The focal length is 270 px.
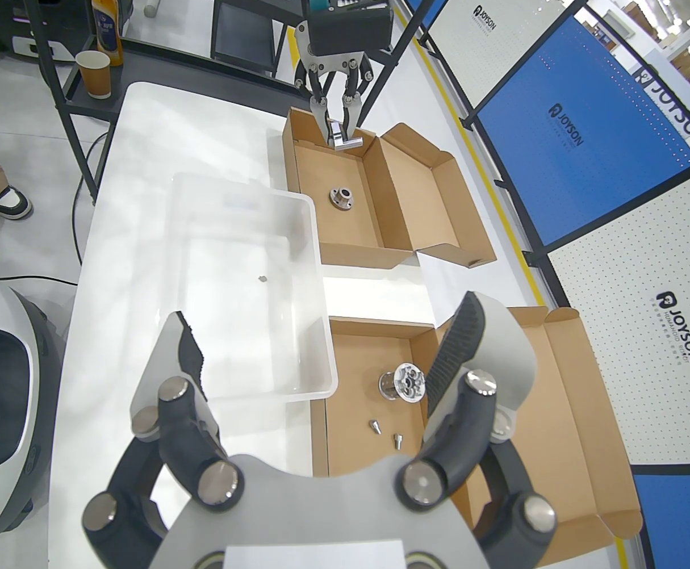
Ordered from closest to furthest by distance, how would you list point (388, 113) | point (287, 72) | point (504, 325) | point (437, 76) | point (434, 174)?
1. point (504, 325)
2. point (434, 174)
3. point (287, 72)
4. point (388, 113)
5. point (437, 76)

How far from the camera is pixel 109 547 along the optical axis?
0.054 metres

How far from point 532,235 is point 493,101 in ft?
3.320

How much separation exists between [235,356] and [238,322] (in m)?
0.046

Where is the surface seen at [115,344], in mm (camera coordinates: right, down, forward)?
(-276, 75, 316)

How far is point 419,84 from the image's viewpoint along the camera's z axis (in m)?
2.148

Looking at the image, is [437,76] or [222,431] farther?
[437,76]

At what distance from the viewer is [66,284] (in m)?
0.713

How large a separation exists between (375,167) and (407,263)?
0.767 feet

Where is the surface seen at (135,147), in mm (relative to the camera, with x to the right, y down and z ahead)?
(-334, -216, 416)

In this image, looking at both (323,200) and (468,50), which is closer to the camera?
(323,200)

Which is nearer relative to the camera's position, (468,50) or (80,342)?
(80,342)

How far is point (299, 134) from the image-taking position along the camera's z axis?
1.880 ft

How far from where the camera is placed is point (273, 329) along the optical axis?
40.3 cm

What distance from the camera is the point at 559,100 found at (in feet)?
5.035

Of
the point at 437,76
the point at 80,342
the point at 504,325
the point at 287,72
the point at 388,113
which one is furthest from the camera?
the point at 437,76

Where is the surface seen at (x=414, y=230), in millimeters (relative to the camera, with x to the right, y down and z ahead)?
(138, -96, 536)

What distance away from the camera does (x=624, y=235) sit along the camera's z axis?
1340 mm

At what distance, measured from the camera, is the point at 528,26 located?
1.589 meters

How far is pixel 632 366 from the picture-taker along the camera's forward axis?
51.05 inches

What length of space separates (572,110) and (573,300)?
1.098m

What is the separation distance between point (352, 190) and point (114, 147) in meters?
0.423

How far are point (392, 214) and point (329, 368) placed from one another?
1.142 ft
